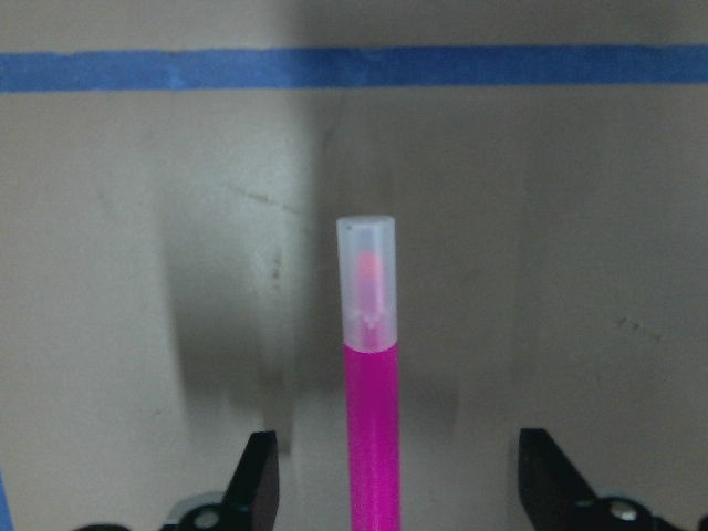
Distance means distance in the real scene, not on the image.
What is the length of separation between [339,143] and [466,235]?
44 millimetres

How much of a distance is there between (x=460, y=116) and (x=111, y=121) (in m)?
0.09

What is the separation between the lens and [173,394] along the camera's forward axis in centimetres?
15.7

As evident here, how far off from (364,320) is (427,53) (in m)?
0.07

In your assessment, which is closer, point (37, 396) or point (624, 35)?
point (624, 35)

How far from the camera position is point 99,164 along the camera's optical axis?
13.9 cm

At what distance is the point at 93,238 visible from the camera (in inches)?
5.68

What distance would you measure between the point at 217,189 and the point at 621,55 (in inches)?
4.50

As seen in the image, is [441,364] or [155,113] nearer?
[155,113]

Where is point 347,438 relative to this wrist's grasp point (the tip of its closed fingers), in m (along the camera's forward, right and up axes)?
(0.001, -0.015, 0.004)

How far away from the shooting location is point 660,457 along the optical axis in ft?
0.55

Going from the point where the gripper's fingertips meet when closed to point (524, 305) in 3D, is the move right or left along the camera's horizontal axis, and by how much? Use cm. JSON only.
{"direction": "right", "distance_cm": 3.8}

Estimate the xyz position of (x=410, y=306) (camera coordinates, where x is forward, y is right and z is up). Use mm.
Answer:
(152, 16, -12)

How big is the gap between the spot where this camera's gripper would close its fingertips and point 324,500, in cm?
3.0

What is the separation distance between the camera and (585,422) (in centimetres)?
16.3

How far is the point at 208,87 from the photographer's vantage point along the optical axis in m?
0.14

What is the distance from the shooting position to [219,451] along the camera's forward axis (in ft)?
0.53

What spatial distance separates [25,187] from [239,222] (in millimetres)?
59

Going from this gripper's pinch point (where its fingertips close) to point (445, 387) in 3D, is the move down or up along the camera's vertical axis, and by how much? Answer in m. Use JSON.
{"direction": "up", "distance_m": 0.020}

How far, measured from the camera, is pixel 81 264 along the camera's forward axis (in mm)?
146

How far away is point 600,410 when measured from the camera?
16.2 cm

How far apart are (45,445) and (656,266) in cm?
19.4

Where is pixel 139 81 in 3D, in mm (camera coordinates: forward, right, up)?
(134, -57, 49)

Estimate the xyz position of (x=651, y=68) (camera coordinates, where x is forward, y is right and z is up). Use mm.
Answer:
(137, 79, 54)
